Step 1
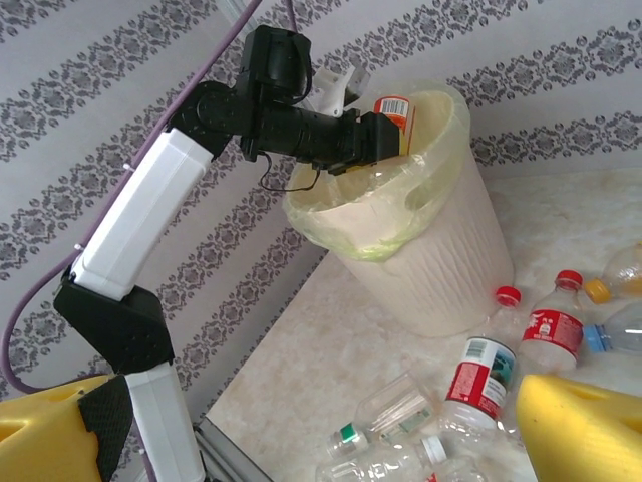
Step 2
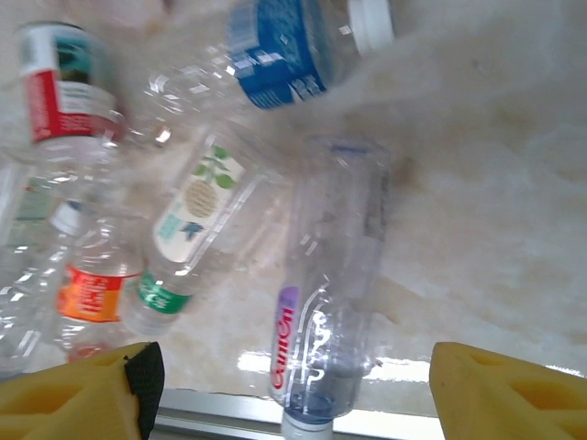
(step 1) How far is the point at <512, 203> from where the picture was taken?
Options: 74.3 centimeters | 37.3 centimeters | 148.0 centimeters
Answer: 74.3 centimeters
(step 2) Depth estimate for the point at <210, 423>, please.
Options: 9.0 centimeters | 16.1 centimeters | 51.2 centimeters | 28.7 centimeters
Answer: 28.7 centimeters
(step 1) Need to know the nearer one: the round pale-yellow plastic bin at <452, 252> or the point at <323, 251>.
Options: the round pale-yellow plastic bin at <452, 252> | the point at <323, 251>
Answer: the round pale-yellow plastic bin at <452, 252>
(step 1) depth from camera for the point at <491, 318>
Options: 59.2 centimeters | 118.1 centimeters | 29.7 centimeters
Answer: 59.2 centimeters
